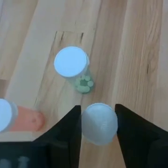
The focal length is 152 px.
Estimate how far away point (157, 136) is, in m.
0.061
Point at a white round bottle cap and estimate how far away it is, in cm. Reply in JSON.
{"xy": [99, 122], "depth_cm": 9.8}
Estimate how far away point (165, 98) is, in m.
0.155
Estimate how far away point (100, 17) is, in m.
0.199
